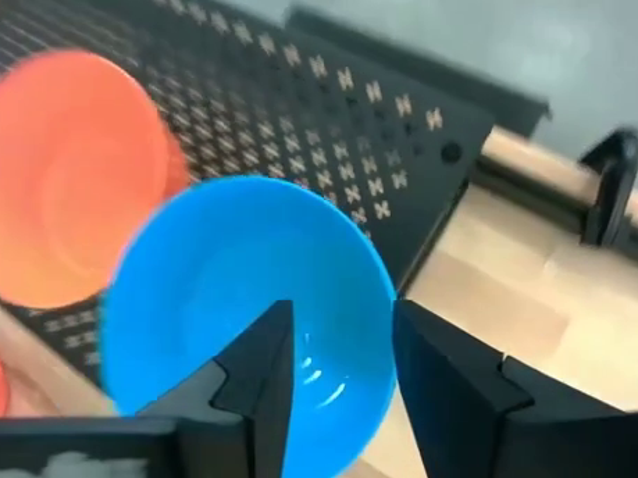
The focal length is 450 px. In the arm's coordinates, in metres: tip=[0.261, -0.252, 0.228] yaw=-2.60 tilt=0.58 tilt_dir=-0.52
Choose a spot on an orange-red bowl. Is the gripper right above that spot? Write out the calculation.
Orange-red bowl: at (56, 175)
Where the gripper would land: (423, 316)
Offset right in the image: about -0.187 m
Offset up in the image: about 0.079 m
Image right, in the arm's axes = (cos(yaw), sin(yaw)) = (cos(-2.60), sin(-2.60)) = (-0.857, -0.516)
Image up, in the arm's axes = (-sin(yaw), cos(yaw)) = (0.516, -0.857)
Move = offset right * image right + offset up * image up = -0.187 * (-0.857, -0.516) + 0.079 * (0.516, -0.857) = (0.201, 0.029) m
Target = tip + move = (0.261, -0.252) + (0.201, 0.029) = (0.462, -0.223) m
Length of the move = sqrt(0.201^2 + 0.029^2) = 0.203 m
Lined up (within 0.02 m)? 0.203 >= 0.02, so no
